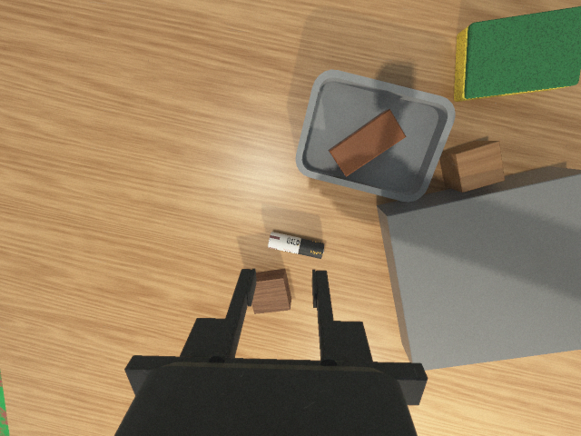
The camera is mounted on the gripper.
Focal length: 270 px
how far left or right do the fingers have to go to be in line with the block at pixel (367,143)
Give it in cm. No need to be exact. Right by 8 centimeters.
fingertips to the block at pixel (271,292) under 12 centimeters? No.
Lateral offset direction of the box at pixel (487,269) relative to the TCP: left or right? Right.
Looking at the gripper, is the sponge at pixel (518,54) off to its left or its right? Right.
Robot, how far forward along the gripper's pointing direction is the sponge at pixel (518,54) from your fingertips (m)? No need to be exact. 0.20 meters.
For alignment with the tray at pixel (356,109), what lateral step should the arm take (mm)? Right by 70 millimeters.
